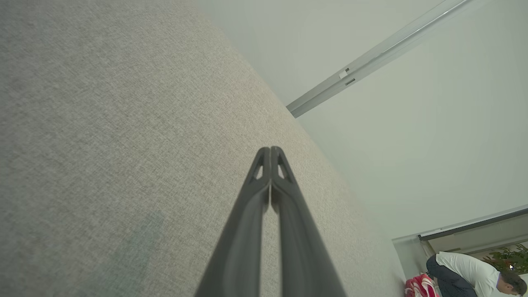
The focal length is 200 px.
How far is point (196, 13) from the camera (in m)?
0.325
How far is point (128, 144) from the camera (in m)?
0.147
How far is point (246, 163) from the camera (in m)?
0.234
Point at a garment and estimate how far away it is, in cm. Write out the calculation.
Pixel: (419, 286)
Edge pixels: (405, 285), (434, 285)
Size in pixels = 434 - 405 = 29 px
Physical size ≈ 6.7 cm
Depth = focal length · physical size / size in pixels = 200 · 6.7 / 29 = 46.2 cm
